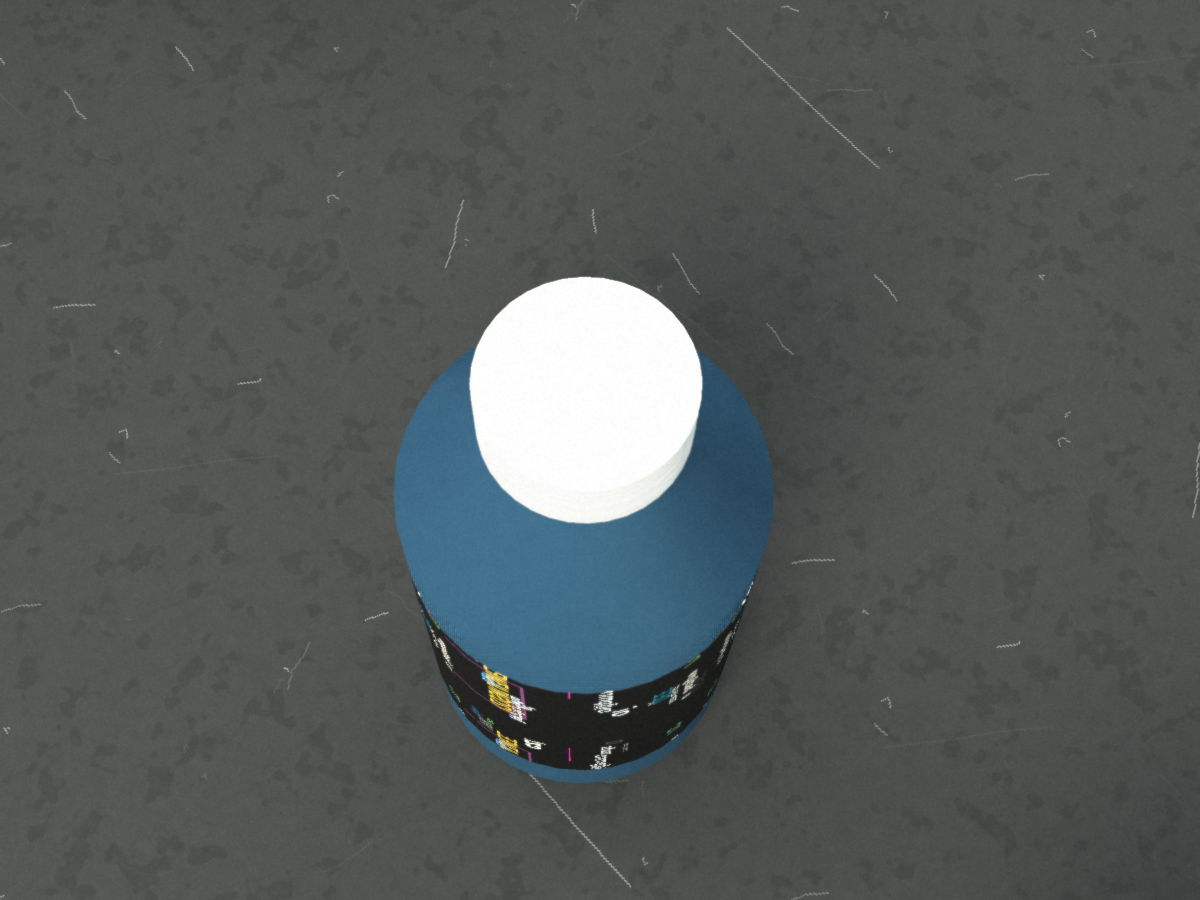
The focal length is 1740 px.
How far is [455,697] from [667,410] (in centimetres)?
11.9

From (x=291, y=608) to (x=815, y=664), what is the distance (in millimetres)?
107

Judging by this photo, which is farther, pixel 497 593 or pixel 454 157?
pixel 454 157

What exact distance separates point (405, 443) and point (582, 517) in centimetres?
4.5

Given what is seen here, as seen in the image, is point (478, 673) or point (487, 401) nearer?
point (487, 401)

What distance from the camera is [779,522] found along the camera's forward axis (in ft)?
1.19

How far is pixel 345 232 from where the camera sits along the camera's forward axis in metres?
0.39

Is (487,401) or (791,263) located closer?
(487,401)

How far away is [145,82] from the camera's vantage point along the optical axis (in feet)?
1.30

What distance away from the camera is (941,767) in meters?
0.34

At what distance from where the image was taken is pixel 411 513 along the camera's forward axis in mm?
258

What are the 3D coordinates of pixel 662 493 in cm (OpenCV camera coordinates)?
(0.9, 0.6, 23.8)

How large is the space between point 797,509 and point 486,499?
0.442 ft

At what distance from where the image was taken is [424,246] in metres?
0.38

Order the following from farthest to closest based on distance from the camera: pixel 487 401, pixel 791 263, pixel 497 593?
pixel 791 263 → pixel 497 593 → pixel 487 401

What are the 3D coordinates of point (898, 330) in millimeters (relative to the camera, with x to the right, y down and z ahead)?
(65, -26, 378)

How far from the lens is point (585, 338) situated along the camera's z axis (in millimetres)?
228

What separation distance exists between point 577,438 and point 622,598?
0.107 ft

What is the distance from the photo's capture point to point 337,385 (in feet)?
1.22

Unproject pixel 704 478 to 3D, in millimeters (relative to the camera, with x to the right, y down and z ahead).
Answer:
(15, 4, 245)

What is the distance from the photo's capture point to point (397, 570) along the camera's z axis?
358mm

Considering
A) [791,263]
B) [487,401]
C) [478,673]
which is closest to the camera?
[487,401]

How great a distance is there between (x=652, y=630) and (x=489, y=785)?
10.4cm
